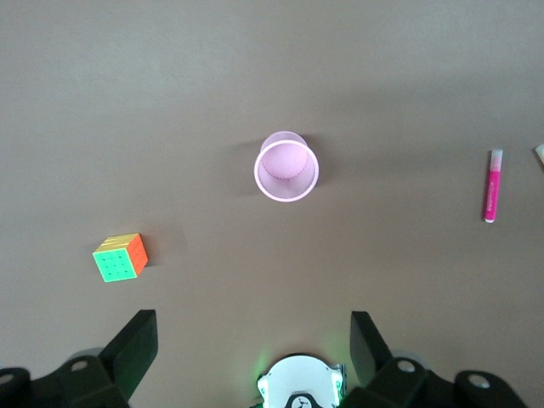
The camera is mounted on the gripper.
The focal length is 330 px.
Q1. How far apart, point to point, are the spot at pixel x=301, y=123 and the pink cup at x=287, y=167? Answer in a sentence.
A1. I get 7.3 centimetres.

